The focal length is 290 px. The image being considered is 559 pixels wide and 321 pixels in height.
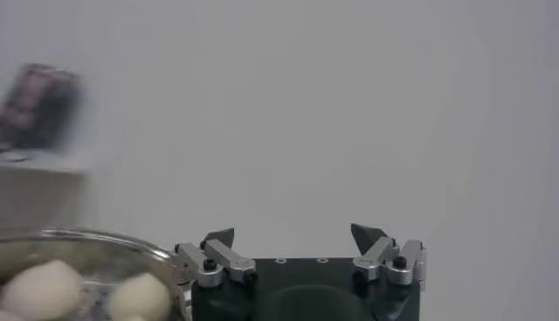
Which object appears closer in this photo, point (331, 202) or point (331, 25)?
point (331, 202)

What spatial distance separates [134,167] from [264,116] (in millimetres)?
399

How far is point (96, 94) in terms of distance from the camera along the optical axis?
35.93 inches

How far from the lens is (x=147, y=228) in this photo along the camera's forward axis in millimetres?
719

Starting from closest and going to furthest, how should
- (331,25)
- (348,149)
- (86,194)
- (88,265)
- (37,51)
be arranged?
(88,265)
(348,149)
(331,25)
(86,194)
(37,51)

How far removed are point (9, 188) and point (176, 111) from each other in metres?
0.75

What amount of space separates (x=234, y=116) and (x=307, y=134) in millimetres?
193

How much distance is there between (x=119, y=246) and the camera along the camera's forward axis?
399mm

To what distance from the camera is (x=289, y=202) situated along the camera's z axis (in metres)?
0.59

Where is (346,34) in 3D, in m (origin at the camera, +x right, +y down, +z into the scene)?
(0.136, -0.277, 0.604)

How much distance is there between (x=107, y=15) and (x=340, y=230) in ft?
3.41

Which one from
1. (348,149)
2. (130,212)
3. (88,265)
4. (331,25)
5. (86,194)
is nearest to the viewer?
(88,265)

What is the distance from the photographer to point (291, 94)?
63.3 centimetres

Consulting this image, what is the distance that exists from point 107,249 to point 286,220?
12.30 inches

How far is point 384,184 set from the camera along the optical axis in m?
0.52

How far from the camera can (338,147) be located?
0.57 m

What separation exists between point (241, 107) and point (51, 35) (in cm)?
84.9

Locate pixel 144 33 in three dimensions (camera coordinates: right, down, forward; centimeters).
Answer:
(-42.2, -40.7, 87.7)

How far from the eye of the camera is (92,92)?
3.027 feet

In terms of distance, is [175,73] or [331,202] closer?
[331,202]

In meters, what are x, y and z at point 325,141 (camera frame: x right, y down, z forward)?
(0.088, -0.049, 0.583)

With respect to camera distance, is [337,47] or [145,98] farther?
[145,98]

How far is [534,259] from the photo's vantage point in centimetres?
44.2
